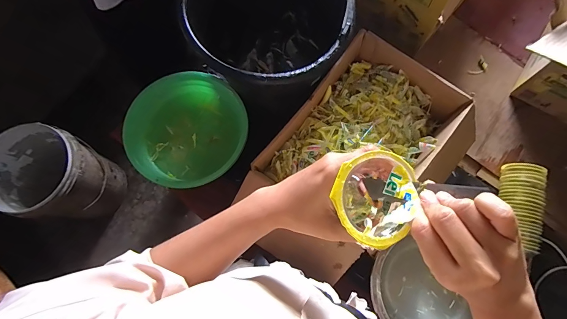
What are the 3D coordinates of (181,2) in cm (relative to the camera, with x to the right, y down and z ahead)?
(-16.1, -24.8, 50.4)

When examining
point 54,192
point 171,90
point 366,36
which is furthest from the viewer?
point 54,192

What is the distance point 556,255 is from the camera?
22.46 inches

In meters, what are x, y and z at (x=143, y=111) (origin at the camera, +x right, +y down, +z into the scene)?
(-0.278, -0.095, 0.627)

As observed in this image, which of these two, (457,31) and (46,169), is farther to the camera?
(46,169)

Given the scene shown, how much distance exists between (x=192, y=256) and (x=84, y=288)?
92 millimetres

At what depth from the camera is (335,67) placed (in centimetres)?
56.3

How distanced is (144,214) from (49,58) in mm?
682

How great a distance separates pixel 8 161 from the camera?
3.576 feet

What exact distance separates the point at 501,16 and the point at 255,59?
61.1cm

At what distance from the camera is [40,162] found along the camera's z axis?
1.195 metres

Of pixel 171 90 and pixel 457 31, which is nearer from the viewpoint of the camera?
pixel 171 90

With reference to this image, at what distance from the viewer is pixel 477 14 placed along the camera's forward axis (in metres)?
0.740

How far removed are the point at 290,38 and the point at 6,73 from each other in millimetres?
1039

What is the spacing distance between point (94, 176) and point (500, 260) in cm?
123.7

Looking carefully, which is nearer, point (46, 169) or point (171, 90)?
point (171, 90)

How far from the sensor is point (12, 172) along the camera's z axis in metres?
1.116

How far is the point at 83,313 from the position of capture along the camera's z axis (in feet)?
0.793

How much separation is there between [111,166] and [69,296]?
115.7cm

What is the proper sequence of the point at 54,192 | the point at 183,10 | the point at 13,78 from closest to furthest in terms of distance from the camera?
1. the point at 183,10
2. the point at 54,192
3. the point at 13,78

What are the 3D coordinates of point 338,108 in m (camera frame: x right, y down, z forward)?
(0.104, -0.096, 0.576)

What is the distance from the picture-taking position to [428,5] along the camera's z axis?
0.571 metres

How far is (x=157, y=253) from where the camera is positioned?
0.341m
